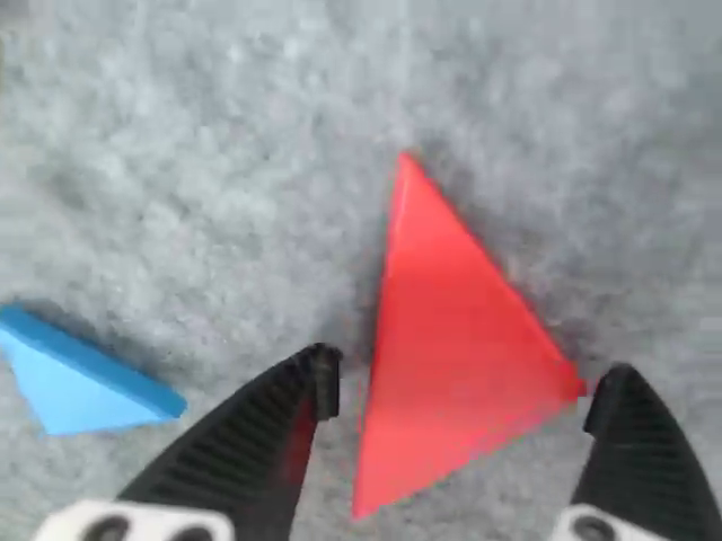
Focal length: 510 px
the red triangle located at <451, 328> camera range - 11.1 centimetres
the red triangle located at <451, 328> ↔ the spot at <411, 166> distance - 3.7 centimetres
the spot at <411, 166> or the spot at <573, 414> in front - the spot at <411, 166>
